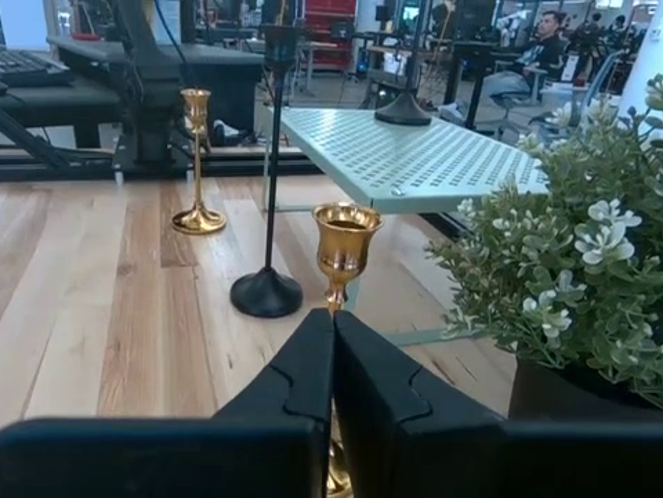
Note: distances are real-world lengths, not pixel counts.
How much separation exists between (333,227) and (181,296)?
0.26 metres

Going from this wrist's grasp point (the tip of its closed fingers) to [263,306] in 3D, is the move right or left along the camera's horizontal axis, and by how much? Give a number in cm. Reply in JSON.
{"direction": "left", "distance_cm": 6.2}

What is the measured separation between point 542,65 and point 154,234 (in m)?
3.54

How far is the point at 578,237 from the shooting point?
208mm

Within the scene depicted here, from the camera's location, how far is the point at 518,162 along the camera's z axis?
0.42m

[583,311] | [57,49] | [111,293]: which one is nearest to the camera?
[583,311]

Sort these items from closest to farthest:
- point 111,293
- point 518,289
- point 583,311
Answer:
point 583,311 < point 518,289 < point 111,293

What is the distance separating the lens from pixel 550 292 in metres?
0.19

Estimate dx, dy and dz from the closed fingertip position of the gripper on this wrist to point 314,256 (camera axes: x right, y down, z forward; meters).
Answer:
(-0.021, -0.011, 0.400)

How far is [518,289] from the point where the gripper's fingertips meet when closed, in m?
0.16

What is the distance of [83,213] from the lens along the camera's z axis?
54.4cm

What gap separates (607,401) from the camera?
0.768 ft

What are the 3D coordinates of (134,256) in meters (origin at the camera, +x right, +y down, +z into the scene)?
(-0.213, 0.008, 0.463)

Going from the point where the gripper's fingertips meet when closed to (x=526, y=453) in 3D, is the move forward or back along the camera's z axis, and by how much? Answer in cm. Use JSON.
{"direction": "back", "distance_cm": 7.5}

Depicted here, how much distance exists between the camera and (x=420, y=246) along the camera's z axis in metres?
0.56

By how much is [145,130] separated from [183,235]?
240mm

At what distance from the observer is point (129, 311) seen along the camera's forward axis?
37.7 cm

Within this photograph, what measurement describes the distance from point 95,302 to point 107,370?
0.310ft

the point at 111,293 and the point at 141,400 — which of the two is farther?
the point at 111,293

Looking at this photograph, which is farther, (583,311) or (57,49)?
(57,49)

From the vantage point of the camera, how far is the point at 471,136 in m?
0.52

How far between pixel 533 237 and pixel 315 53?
3691 mm

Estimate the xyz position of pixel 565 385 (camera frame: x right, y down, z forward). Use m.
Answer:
(0.123, 0.072, 0.247)

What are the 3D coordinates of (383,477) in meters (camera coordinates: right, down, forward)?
(0.007, 0.033, 0.065)

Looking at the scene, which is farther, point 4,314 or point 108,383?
point 4,314

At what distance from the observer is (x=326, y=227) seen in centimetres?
20.1

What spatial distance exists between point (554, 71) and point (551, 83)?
0.08 m
